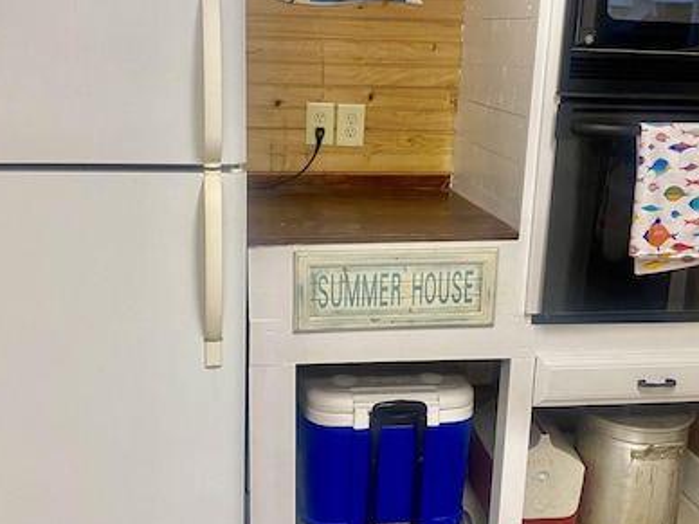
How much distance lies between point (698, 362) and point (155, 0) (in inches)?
56.5

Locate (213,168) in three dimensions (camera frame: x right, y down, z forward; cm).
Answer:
(-24, -17, 157)

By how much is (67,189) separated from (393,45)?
109 cm

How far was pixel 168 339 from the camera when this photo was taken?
1657 millimetres

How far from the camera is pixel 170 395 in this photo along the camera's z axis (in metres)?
1.69

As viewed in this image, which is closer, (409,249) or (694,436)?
(409,249)

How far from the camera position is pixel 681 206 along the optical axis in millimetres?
1847

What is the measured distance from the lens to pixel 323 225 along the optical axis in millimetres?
1944

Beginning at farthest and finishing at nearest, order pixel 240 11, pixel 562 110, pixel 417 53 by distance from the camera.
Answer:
pixel 417 53, pixel 562 110, pixel 240 11

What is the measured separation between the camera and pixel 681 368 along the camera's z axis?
2.05 meters

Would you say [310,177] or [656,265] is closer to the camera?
[656,265]

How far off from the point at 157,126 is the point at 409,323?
0.71 m

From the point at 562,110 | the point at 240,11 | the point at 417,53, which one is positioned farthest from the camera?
the point at 417,53

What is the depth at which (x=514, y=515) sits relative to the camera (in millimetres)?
2109

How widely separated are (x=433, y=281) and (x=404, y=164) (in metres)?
0.60

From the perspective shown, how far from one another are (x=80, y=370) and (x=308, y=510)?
0.80 metres

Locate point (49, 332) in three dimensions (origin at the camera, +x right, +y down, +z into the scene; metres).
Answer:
(-0.55, 0.13, 1.61)

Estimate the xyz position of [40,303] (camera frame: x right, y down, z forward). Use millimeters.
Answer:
(-556, 74, 1590)

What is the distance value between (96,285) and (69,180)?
20cm

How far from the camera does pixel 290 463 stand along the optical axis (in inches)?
78.3

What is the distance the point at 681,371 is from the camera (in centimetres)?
205

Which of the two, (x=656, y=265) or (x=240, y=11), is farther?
(x=656, y=265)

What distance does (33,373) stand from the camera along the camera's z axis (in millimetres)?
1624
